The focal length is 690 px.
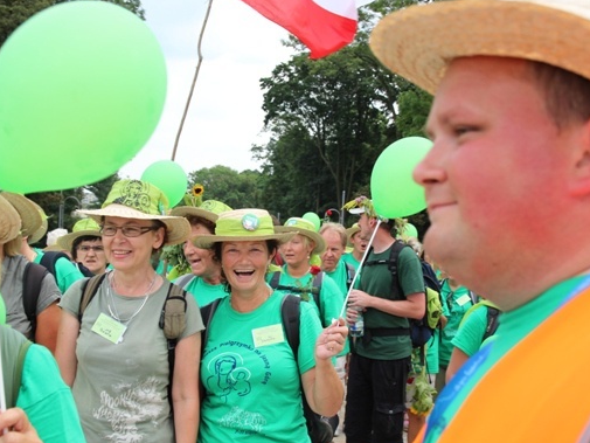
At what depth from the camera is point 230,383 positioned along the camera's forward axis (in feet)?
11.4

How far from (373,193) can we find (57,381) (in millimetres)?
2492

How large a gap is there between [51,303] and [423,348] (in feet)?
11.6

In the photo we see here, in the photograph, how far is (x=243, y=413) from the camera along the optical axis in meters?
3.44

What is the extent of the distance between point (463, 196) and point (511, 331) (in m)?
0.27

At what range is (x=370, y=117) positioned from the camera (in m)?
43.4

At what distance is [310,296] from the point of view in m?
4.75

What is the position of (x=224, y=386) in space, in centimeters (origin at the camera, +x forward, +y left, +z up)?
(346, 35, -83)

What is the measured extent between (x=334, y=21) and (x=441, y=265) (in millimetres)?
3716

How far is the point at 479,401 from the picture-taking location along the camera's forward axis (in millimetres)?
1104

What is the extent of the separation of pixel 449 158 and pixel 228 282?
9.41 ft

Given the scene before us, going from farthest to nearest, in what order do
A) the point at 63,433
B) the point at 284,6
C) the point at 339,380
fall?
the point at 284,6, the point at 339,380, the point at 63,433

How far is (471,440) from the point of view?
42.1 inches

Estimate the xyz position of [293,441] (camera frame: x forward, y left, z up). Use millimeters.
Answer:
(3495, 6, -1116)

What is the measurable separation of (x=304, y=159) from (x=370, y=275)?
1691 inches

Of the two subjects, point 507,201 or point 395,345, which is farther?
point 395,345

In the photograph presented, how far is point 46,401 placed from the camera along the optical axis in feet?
6.37

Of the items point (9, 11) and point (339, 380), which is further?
point (9, 11)

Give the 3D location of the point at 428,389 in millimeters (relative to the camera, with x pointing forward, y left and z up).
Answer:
(6200, -1193, -1508)

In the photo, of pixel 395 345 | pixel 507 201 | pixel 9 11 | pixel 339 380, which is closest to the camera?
pixel 507 201

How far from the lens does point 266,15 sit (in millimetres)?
4711

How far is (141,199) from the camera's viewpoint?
3813mm

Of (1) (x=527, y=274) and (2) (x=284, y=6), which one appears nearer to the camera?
(1) (x=527, y=274)
